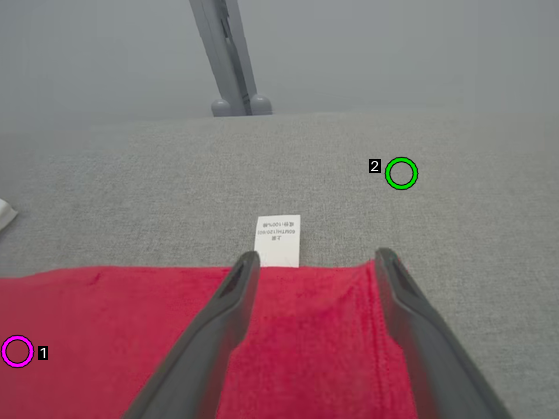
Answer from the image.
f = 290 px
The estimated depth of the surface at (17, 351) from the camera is 5.8 inches.
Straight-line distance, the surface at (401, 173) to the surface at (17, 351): 9.8 inches.
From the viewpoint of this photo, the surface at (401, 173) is 8.2 inches away.
